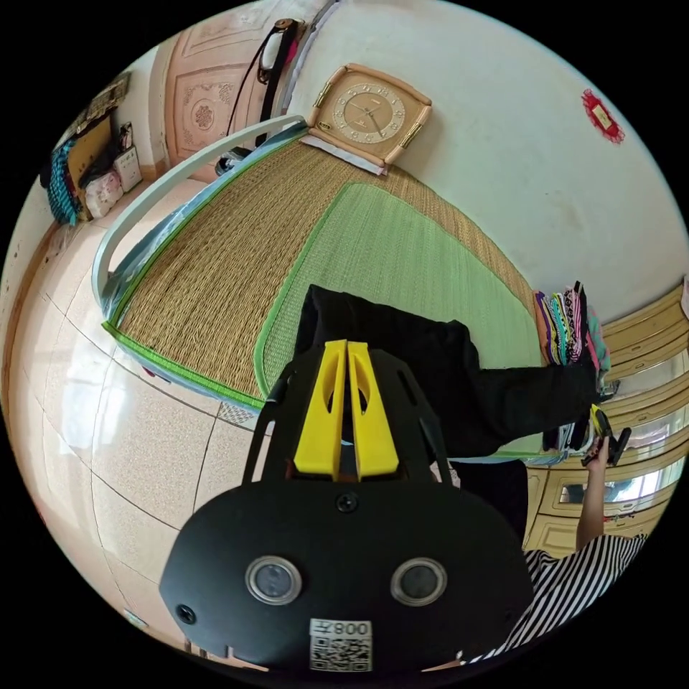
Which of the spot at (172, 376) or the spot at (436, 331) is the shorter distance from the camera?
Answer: The spot at (172, 376)
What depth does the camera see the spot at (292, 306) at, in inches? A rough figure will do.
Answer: 13 inches
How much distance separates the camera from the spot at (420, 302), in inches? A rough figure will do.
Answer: 18 inches
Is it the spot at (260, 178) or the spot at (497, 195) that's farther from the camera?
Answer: The spot at (497, 195)
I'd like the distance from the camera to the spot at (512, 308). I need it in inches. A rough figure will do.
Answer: 27 inches
